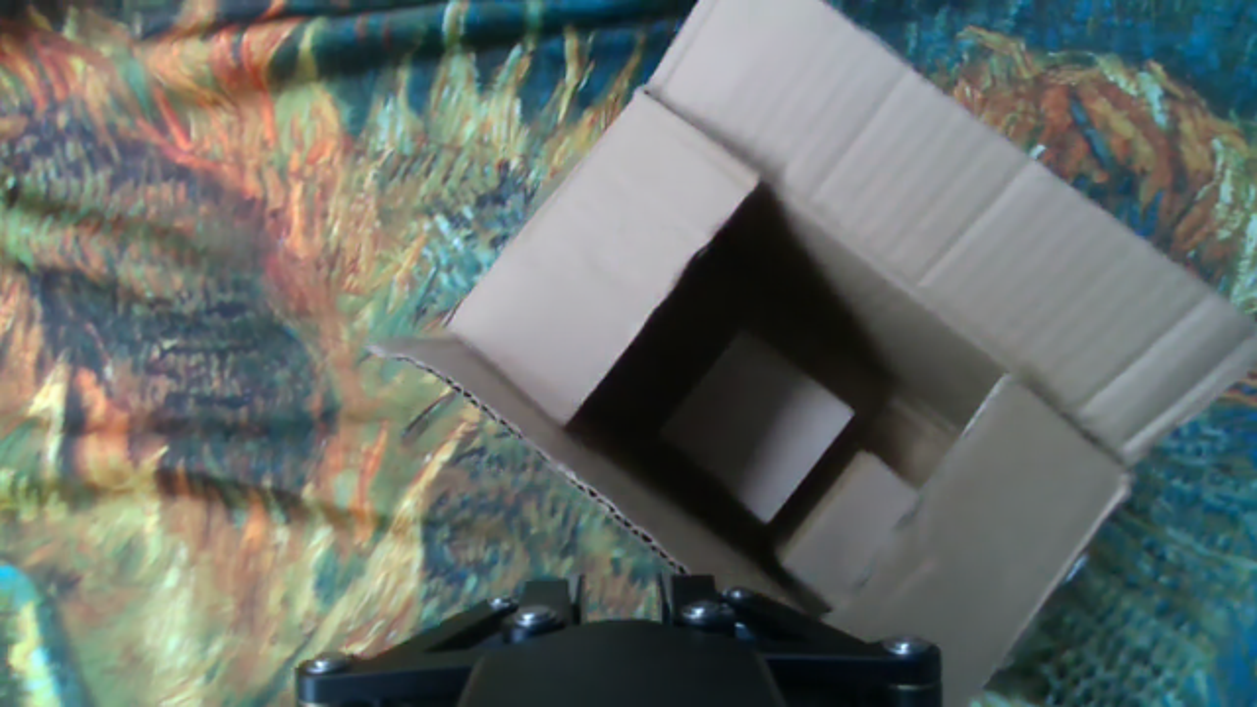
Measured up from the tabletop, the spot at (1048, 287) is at 15.0 cm.
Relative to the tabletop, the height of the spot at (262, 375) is 0.0 cm.
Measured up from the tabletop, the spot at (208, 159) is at 0.0 cm.
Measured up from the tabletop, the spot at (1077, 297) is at 15.1 cm.
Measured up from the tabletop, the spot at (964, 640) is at 14.5 cm.
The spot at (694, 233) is 14.0 cm above the tabletop.
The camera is 43.3 cm above the tabletop.
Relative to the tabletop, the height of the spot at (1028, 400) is 14.4 cm.
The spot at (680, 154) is 14.0 cm above the tabletop.
